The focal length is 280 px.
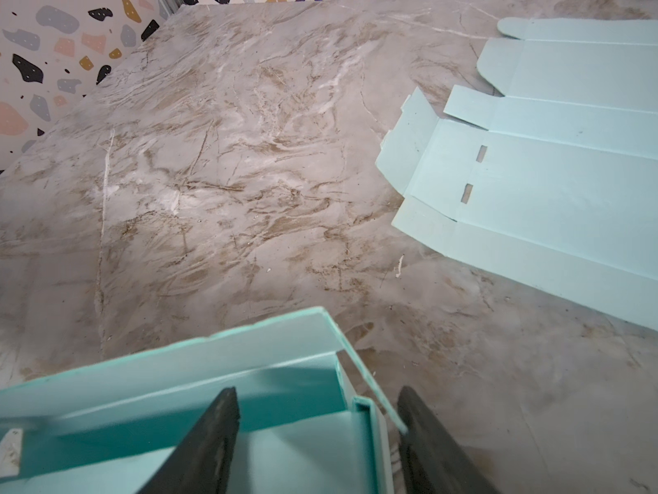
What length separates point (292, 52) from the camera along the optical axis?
0.404 m

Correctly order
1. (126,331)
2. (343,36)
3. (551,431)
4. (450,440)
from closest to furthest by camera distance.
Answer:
(450,440)
(551,431)
(126,331)
(343,36)

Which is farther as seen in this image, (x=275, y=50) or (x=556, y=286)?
(x=275, y=50)

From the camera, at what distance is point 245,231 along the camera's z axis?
0.266 m

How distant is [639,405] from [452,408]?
0.313ft

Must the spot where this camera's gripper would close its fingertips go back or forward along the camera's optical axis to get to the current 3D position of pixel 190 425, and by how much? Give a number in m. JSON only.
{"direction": "forward", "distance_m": 0.022}

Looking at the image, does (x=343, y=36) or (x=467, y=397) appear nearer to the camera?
(x=467, y=397)

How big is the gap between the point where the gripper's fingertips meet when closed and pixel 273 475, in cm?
2.2

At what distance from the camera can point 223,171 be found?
1.027 ft

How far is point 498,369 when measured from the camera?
7.01 inches

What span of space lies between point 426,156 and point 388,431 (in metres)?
0.209

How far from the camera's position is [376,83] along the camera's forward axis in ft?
1.093

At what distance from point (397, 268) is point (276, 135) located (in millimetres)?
209

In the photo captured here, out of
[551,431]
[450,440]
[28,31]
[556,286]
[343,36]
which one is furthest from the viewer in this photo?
[28,31]

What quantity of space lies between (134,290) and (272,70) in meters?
0.323

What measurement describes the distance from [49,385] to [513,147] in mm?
329

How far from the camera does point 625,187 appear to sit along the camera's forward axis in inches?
8.44

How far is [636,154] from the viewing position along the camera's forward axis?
224 mm

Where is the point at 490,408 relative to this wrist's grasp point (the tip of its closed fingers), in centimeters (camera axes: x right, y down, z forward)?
(10.1, 4.0, 7.5)

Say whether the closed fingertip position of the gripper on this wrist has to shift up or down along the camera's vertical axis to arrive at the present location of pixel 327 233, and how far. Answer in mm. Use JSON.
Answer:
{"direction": "up", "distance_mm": 61}

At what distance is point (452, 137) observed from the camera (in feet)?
0.871

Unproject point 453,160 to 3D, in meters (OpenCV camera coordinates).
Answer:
(0.112, -0.073, 0.255)

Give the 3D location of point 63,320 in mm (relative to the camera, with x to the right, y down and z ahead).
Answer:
(-258, 66, 260)

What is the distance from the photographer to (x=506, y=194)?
23.1cm

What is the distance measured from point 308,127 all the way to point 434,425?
30.4cm

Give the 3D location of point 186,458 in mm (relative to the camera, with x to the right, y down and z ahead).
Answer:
(-33, 46, 64)

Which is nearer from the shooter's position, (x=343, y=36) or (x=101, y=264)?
(x=101, y=264)
